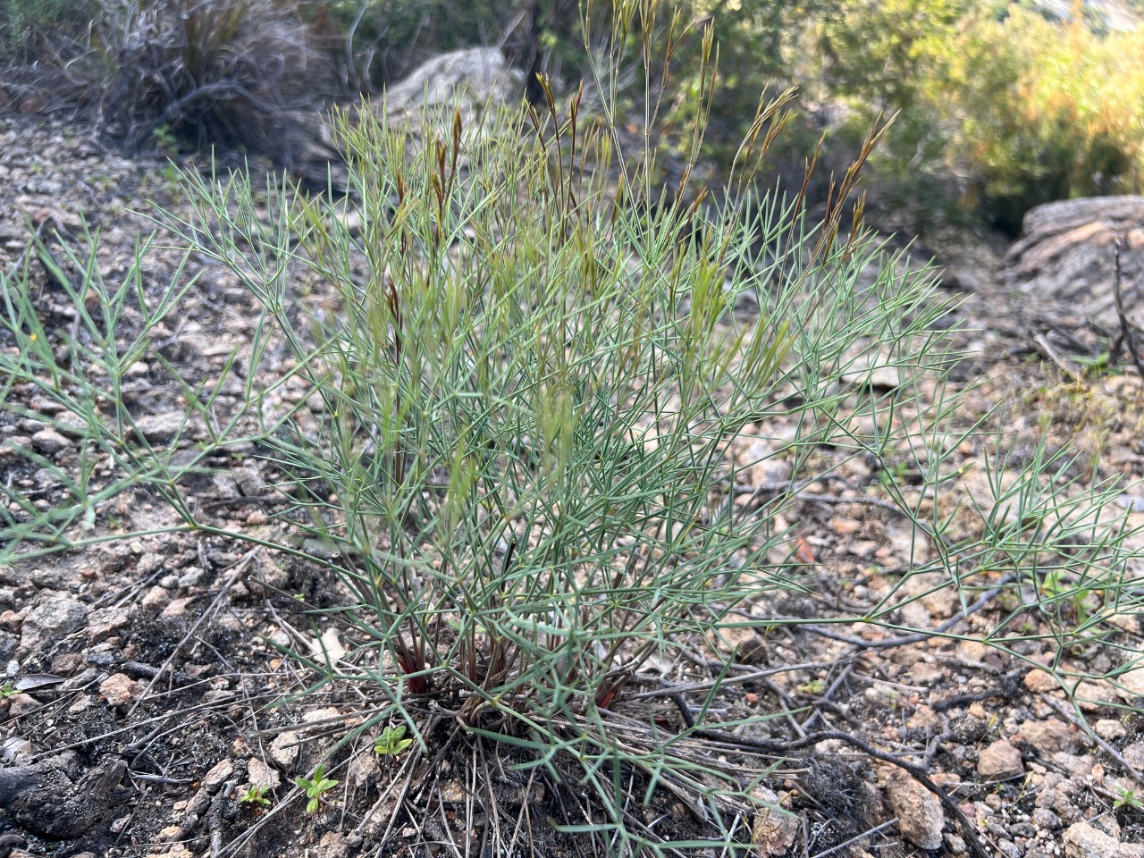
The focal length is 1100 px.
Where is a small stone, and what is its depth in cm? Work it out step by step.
Pixel: (1049, 736)
Edges: (1016, 732), (1083, 740)
Apparent span = sqrt((1083 - 1016)^2 + (740 - 732)^2) = 67 px
Actual span ≈ 3.5 cm
Distance from the camera = focal length * actual span / apparent span = 1100 * 3.5 / 67 = 57.5 cm
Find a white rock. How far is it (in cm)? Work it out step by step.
Pixel: (916, 812)
Edges: (897, 776), (936, 849)
Apparent span = sqrt((936 - 897)^2 + (849 - 776)^2) = 83 px
Actual span ≈ 3.8 cm
Distance from the camera = focal length * actual span / apparent span = 1100 * 3.8 / 83 = 50.4 cm
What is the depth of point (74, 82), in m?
0.84
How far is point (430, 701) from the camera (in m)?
0.47
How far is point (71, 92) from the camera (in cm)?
84.6
